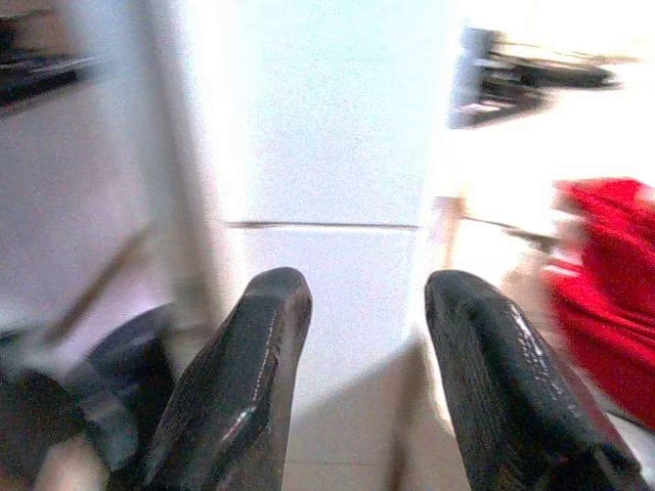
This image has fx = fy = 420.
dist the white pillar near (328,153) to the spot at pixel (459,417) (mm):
163
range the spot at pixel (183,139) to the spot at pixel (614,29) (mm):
980
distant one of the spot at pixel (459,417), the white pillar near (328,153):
white pillar near (328,153)
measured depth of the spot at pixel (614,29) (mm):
828
